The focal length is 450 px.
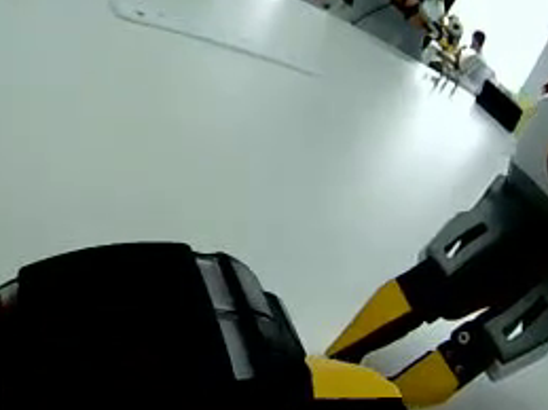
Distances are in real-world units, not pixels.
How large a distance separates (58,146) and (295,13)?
0.898 m

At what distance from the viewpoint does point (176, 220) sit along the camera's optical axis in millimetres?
242

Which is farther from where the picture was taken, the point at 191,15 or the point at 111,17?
the point at 191,15

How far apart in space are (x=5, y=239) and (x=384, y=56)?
1.200 meters

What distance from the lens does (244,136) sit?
360 millimetres

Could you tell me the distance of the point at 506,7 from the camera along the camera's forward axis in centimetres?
488.8

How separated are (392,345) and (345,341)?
66mm

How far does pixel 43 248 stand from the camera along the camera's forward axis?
0.179 meters

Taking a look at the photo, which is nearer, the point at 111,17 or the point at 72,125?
the point at 72,125

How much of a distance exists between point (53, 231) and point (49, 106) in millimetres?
108

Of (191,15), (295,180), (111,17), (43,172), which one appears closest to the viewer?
(43,172)

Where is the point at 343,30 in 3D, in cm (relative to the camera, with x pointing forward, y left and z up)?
(118.2, -21.6, 47.1)

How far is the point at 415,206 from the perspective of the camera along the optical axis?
1.474 feet

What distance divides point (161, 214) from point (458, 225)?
0.162 m

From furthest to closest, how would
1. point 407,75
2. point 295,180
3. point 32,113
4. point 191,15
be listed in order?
point 407,75 > point 191,15 > point 295,180 > point 32,113

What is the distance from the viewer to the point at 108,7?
0.442m

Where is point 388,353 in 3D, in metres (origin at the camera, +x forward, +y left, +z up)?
(0.255, -0.073, -0.088)

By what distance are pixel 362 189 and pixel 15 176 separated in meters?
0.297

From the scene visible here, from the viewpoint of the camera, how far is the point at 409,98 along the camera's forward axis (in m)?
0.898

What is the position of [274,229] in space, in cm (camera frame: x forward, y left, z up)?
(28.6, 0.0, -1.5)

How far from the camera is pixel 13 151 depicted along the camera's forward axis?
0.686 ft

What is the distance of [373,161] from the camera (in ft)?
1.565

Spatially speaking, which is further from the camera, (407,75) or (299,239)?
(407,75)
